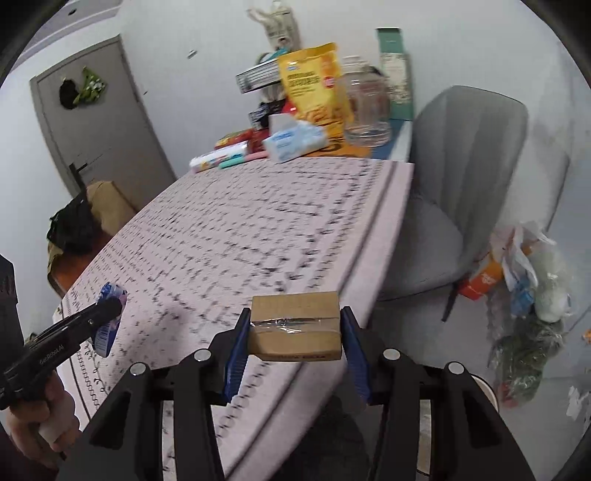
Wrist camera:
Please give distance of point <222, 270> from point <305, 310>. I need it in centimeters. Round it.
about 20 cm
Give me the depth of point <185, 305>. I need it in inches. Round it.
about 10 in
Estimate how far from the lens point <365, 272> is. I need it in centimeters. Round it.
about 23 cm
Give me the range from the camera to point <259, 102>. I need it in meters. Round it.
about 0.93 m
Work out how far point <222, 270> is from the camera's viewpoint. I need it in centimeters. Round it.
about 28 cm
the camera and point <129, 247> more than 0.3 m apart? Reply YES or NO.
YES
